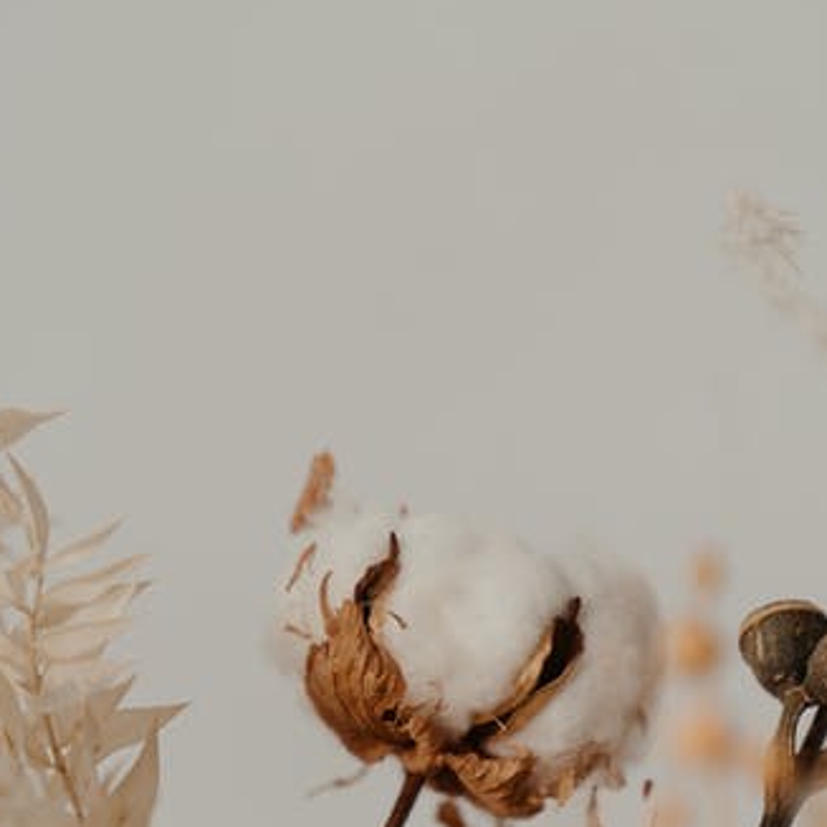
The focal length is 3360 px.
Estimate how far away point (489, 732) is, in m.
0.63
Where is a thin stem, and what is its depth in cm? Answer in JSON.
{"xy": [775, 823], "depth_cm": 58.9}
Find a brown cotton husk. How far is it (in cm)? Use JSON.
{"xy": [416, 729], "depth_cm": 62.9}
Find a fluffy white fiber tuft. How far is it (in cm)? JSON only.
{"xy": [491, 628], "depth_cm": 62.1}
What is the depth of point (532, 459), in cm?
79.3
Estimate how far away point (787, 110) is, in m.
0.78
